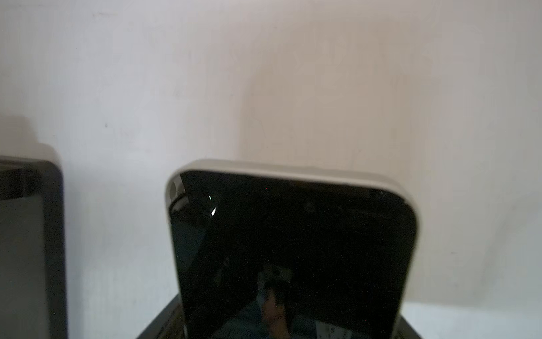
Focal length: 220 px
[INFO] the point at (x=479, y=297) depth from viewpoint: 9.1 cm.
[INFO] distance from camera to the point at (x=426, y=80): 8.7 cm.
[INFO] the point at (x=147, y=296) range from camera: 11.7 cm.
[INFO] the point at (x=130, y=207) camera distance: 11.3 cm.
